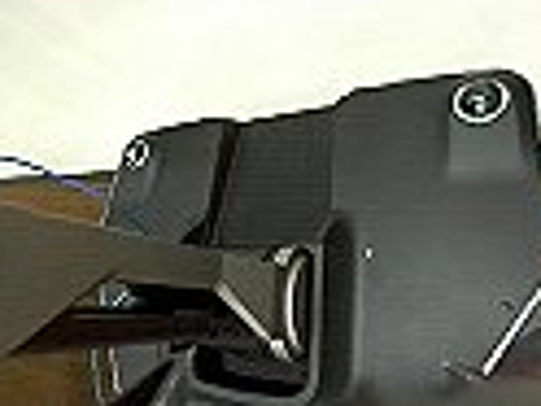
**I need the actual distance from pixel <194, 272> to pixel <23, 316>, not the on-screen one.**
14.1 cm.

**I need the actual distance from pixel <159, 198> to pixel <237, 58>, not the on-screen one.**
52.7 cm.

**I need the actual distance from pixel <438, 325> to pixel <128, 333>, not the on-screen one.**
30.4 cm.

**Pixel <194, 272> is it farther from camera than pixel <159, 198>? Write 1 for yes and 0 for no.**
0

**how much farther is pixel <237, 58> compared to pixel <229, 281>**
66.7 cm.

